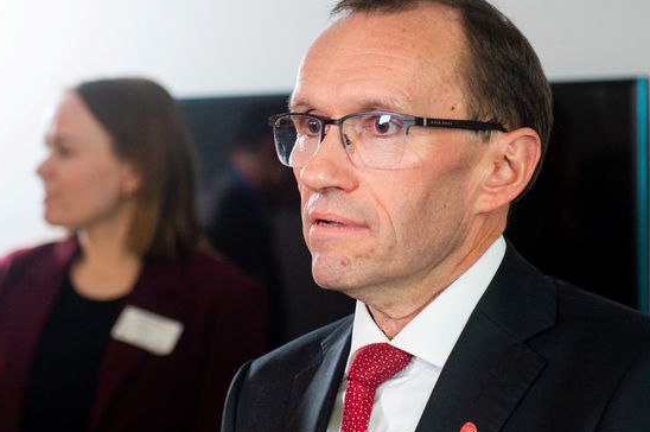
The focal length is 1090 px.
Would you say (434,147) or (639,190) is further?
(639,190)

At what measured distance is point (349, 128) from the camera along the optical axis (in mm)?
1440

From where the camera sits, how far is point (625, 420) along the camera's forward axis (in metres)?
1.21

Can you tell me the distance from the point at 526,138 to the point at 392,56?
0.76 ft

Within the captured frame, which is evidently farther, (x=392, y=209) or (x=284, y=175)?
(x=284, y=175)

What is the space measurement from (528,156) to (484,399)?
14.7 inches

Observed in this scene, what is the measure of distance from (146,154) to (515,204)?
106cm

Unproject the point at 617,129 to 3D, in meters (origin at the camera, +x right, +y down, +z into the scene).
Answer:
(0.64, -0.19, 2.40)

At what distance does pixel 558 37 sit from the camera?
2.63 m

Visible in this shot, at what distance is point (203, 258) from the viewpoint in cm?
299

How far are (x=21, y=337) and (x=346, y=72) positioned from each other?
1730mm

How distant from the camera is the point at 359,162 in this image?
1428mm

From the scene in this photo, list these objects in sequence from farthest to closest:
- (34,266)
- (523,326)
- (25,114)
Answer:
(25,114)
(34,266)
(523,326)

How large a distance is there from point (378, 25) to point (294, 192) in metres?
1.56

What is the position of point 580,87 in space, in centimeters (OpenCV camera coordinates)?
(57, -29, 244)

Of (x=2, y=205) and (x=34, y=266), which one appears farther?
(x=2, y=205)

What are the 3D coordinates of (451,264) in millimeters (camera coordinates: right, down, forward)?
(173, 66, 1502)

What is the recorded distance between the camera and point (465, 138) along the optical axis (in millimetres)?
1464

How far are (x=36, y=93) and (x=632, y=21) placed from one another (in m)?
2.58

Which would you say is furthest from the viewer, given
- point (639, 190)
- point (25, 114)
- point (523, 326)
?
point (25, 114)

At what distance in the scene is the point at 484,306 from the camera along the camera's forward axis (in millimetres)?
1425

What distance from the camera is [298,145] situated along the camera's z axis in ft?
5.03

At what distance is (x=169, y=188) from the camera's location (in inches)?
119
